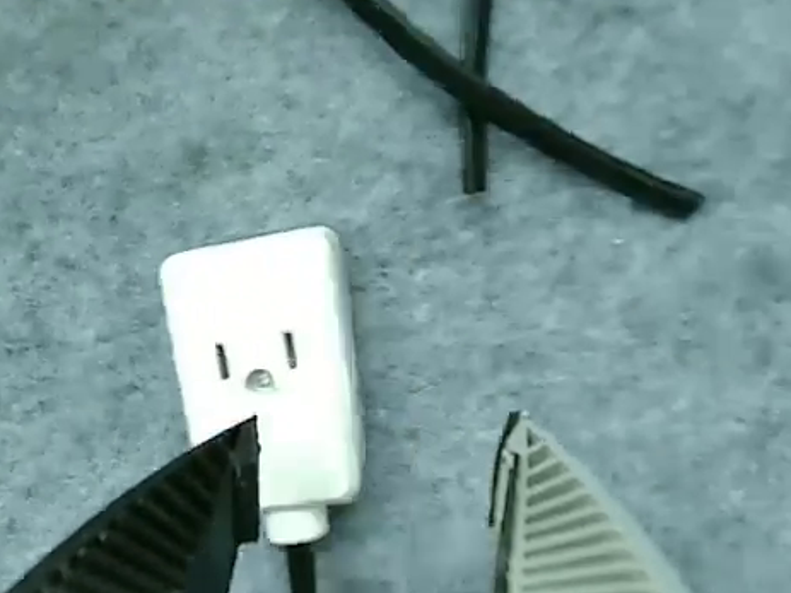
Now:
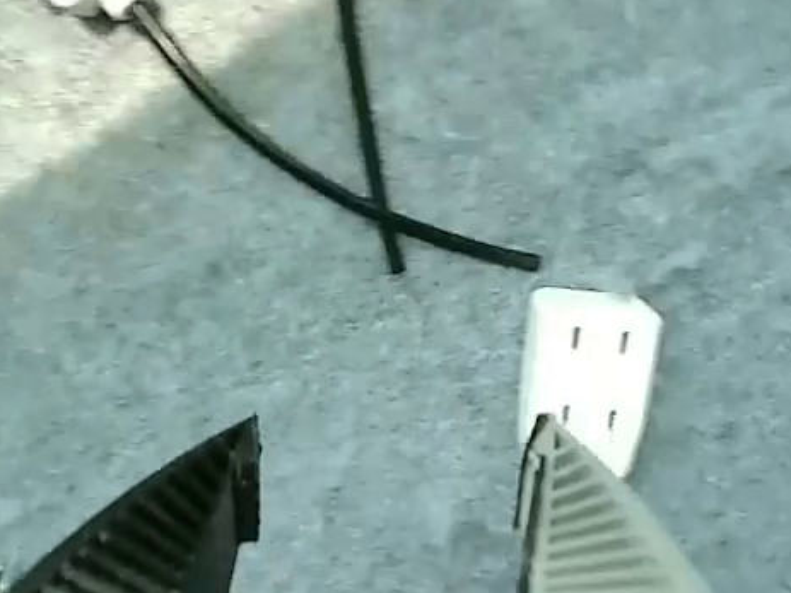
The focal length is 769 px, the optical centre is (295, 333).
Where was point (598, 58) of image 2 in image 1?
out of view
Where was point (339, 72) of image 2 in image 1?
out of view
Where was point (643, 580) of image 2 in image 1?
on the gripper
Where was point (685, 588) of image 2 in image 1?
on the gripper
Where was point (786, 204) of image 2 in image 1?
out of view
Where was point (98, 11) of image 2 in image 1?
out of view
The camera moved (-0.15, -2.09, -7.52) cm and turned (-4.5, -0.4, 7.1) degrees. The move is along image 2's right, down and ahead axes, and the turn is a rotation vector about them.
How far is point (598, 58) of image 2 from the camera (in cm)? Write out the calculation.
In image 1: out of view, so can't triangulate
Depth ~ 19.5 cm
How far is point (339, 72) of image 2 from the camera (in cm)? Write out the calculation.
In image 1: out of view, so can't triangulate
Depth ~ 20.2 cm
